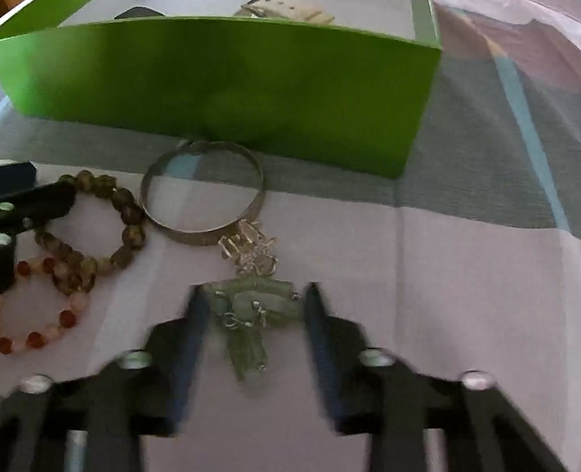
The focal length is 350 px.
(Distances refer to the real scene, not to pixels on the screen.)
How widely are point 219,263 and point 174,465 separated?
8.4 centimetres

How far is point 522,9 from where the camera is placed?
0.283 m

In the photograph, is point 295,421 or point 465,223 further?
point 465,223

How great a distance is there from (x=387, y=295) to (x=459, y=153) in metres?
0.094

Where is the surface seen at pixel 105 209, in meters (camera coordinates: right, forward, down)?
(-0.091, 0.153, -0.012)

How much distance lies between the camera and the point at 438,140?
0.175 meters

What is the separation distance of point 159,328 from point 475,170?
0.167 metres

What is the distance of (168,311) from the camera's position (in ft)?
0.425

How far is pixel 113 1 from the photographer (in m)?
0.241

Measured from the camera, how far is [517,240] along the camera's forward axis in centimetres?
14.4

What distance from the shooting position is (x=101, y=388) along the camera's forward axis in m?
0.064

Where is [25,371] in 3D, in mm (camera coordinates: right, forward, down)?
(-114, 111, 64)

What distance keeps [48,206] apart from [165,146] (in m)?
0.071

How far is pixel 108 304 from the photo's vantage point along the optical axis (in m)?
0.130

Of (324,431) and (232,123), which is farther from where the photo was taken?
(232,123)

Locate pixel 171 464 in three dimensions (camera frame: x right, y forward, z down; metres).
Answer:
(-0.040, 0.100, 0.084)

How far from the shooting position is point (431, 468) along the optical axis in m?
0.099

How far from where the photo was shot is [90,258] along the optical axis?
135mm

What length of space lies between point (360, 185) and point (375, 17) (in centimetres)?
17.4

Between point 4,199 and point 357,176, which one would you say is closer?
point 4,199

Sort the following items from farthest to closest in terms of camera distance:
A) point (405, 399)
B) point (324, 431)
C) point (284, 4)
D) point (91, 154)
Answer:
point (91, 154) > point (284, 4) > point (324, 431) > point (405, 399)

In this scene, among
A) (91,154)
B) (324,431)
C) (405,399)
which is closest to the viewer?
(405,399)

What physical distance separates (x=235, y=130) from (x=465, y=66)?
18.4 centimetres
